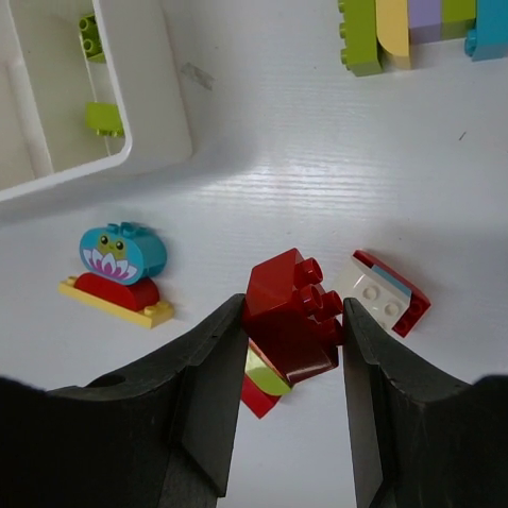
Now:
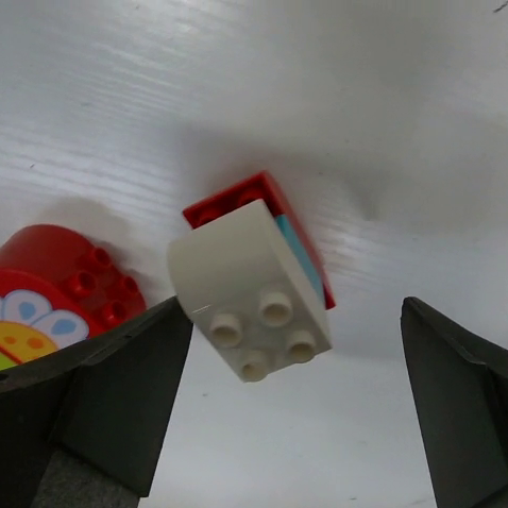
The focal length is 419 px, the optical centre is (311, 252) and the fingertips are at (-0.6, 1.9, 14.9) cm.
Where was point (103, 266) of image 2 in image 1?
[319, 281]
